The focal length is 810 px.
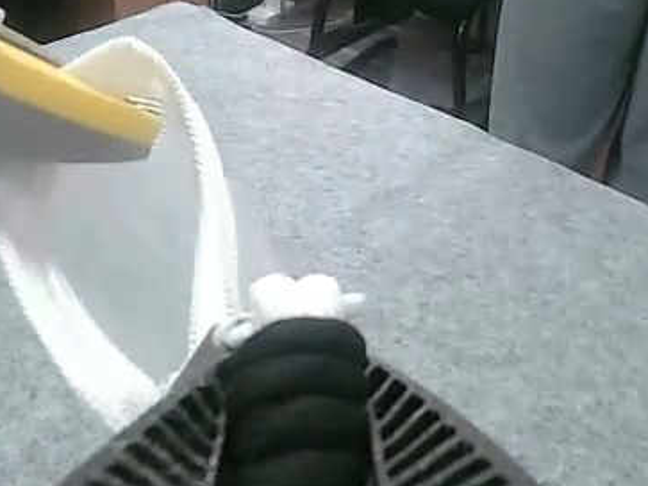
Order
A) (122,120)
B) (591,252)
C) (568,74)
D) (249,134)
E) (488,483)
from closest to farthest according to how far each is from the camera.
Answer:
(488,483), (122,120), (591,252), (249,134), (568,74)

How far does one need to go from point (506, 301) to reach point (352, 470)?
42.3 cm

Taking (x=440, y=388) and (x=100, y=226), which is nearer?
(x=100, y=226)

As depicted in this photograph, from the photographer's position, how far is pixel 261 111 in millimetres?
700

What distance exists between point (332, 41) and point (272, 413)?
6.694ft

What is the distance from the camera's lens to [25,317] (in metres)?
0.500

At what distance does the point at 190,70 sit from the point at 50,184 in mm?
566

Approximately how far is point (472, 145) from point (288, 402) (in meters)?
0.573

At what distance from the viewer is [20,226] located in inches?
8.28

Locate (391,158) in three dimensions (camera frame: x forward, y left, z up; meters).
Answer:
(0.646, -0.054, 0.068)

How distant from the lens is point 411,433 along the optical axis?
0.363 feet

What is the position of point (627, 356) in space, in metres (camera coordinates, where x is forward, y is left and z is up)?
(0.479, -0.181, -0.067)

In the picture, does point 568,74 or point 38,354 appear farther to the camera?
point 568,74

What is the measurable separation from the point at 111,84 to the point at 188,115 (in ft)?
0.076

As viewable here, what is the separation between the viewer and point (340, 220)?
57.8 cm

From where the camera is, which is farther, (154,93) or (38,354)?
(38,354)

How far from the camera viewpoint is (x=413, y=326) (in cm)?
49.7

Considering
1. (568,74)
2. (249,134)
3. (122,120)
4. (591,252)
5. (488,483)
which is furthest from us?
(568,74)

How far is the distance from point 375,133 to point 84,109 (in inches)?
19.40

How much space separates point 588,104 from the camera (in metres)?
0.944

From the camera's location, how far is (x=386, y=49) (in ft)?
6.874

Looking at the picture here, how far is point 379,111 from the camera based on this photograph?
70.3 centimetres

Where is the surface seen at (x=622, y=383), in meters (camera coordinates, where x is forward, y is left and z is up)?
(0.463, -0.171, -0.080)
